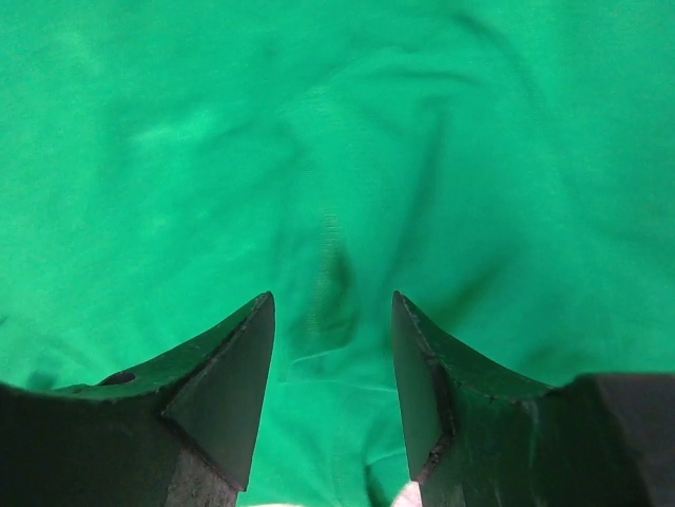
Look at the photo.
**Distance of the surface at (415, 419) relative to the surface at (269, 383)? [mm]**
Close to 161 mm.

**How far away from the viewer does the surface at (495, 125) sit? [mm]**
Roughly 161 mm.

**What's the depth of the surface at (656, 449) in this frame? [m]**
I'd estimate 0.030 m.

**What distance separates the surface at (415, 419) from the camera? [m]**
Depth: 0.096 m.

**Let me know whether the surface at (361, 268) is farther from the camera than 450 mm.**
no

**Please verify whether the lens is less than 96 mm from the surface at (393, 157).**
no

